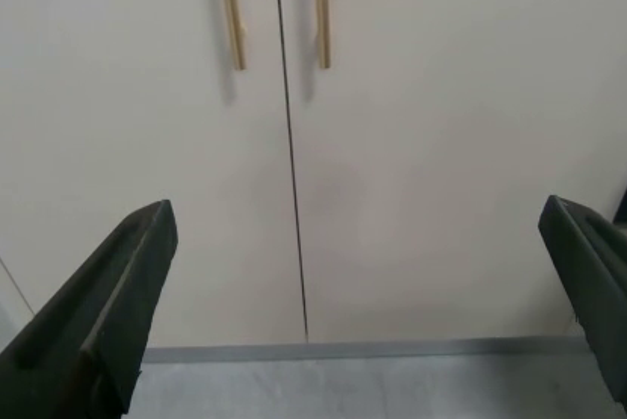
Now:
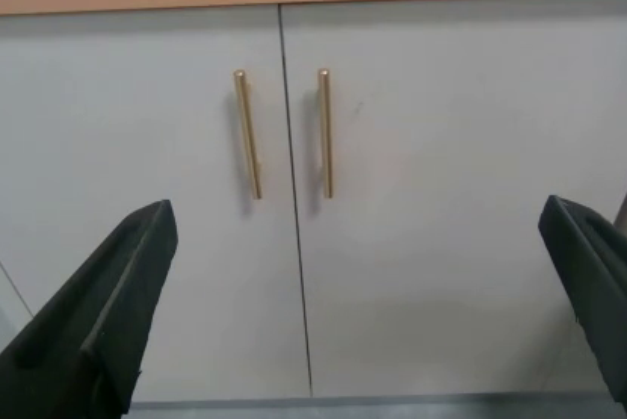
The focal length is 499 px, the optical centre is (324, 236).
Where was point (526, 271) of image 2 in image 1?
[552, 181]
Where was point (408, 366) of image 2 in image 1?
[415, 305]
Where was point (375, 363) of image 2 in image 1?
[378, 301]
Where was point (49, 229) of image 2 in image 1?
out of view
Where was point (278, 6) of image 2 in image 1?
out of view
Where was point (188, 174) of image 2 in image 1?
[158, 43]
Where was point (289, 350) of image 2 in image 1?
[281, 282]
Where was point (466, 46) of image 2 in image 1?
out of view
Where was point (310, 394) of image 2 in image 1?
[306, 339]
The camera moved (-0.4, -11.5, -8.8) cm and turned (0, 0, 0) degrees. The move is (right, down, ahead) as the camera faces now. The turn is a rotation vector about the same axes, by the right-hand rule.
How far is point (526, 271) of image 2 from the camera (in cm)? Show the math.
In image 1: (552, 181)
Lens distortion: small
Corrected for the turn = (552, 181) rotated by (0, 0, 0) degrees = (552, 181)
Shift in y = 181 − 271 = -90 px
Pixels from centre = 181 − 236 = -55 px
Depth = (focal length × move down − pixels from centre × move ahead) ÷ shift = (499 × (-11.5) − (-55) × (-8.8)) ÷ (-90) = (-5738.5 − 484) ÷ (-90) = -6222.5 ÷ (-90) = 69.1 cm
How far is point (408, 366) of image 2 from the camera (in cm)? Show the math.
In image 1: (415, 305)
Lens distortion: small
Corrected for the turn = (415, 305) rotated by (0, 0, 0) degrees = (415, 305)
Shift in y = 305 − 366 = -61 px
Pixels from centre = 305 − 236 = 69 px
Depth = (focal length × move down − pixels from centre × move ahead) ÷ shift = (499 × (-11.5) − 69 × (-8.8)) ÷ (-61) = (-5738.5 − (-607.2)) ÷ (-61) = -5131.3 ÷ (-61) = 84.1 cm
